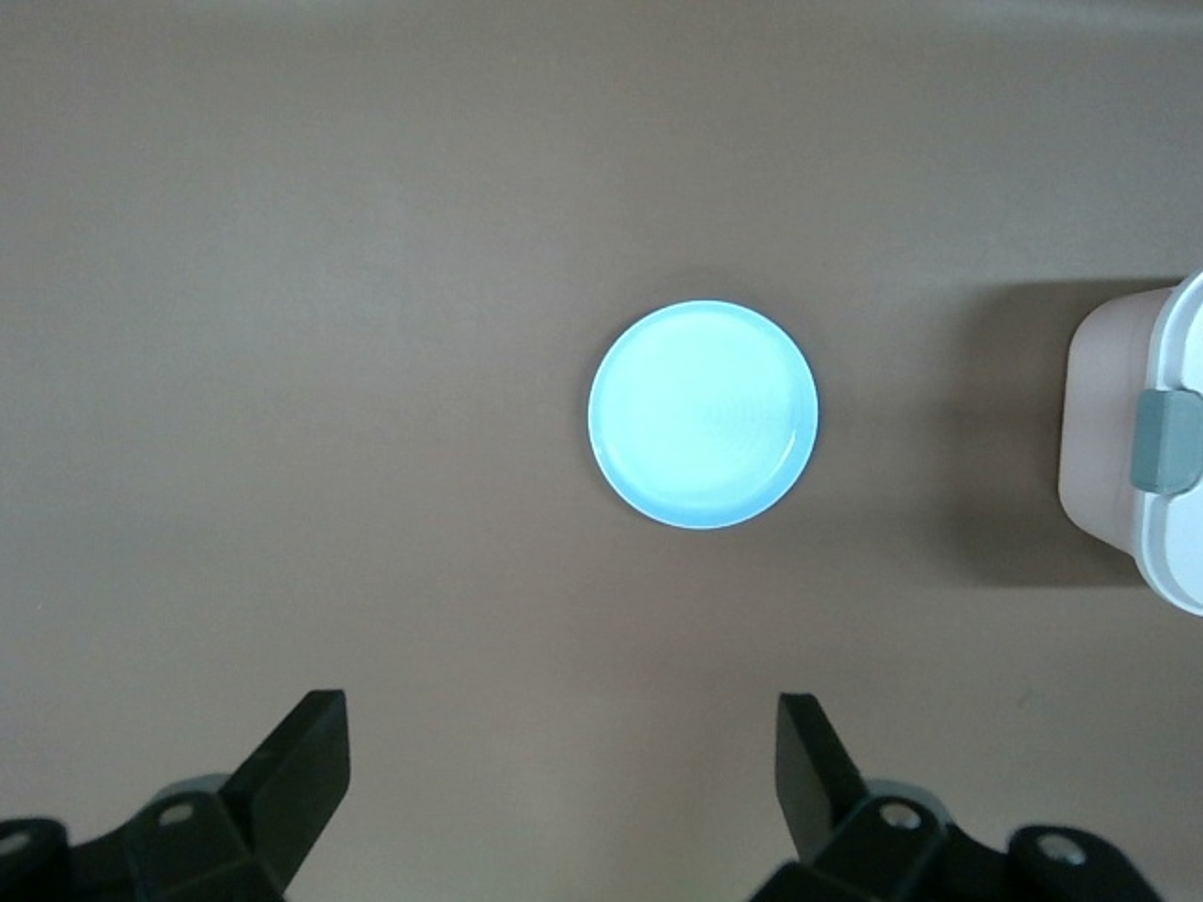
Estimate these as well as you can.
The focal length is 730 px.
(1) Determine the physical width of the blue plate at 705,416. Measure in cm. No need to be exact. Number only.
Solution: 19
(2) Quick one: depth of the box at 1147,442, in cm? No need to be exact. Number only.
Solution: 46
(3) Please determine how far apart the blue plate at 705,416 and the box at 1147,442 are. Measure in cm. No need to be exact. Number only.
Solution: 30
(4) Depth estimate for the blue plate at 705,416, please. Measure in cm. No need to be exact. Number only.
Solution: 61
